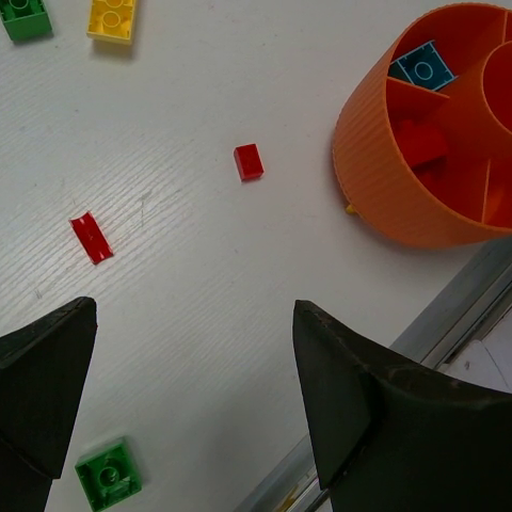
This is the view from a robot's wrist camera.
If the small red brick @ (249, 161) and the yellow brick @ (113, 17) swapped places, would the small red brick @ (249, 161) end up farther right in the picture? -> no
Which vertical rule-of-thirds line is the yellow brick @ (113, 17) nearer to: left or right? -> left
